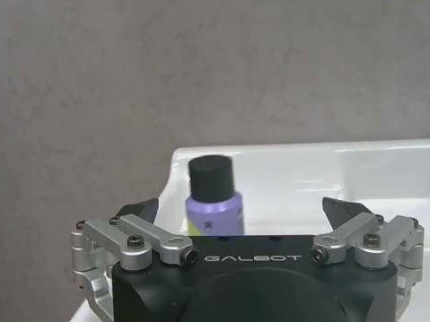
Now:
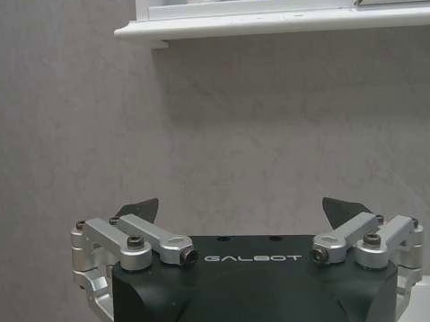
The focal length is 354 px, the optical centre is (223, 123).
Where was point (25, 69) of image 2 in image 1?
out of view
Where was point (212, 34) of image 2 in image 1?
out of view
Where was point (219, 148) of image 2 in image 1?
out of view
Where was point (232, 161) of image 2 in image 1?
[200, 5]
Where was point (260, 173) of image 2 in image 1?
[236, 19]
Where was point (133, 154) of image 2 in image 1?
[75, 9]
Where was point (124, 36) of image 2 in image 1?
out of view
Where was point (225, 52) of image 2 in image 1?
out of view
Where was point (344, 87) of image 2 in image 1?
out of view
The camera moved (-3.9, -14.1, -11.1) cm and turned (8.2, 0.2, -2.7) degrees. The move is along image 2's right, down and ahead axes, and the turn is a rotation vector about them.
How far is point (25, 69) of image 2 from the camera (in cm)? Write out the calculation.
Same point in image 1: out of view, so can't triangulate
Depth by eye ≈ 59.1 cm
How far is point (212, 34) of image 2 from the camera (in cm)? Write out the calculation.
Same point in image 1: out of view, so can't triangulate
Depth by eye ≈ 44.5 cm
